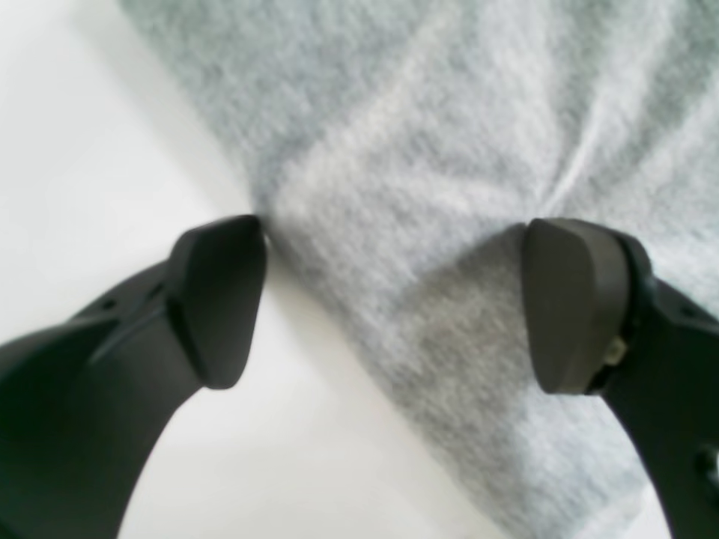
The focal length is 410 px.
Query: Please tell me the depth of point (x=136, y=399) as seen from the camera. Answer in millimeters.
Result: Roughly 72 mm.
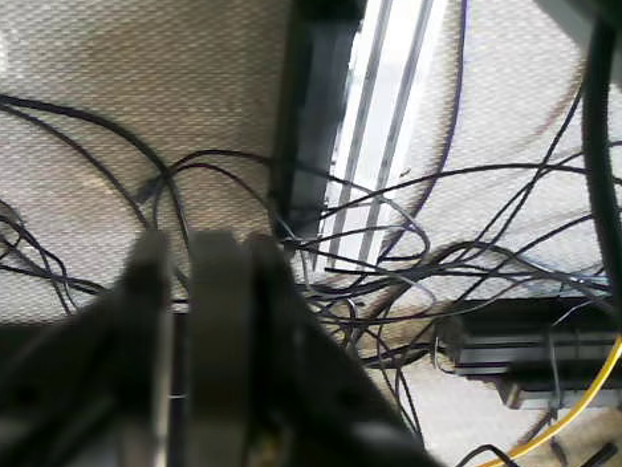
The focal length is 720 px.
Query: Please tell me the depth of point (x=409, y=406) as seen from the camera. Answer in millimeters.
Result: Roughly 965 mm.
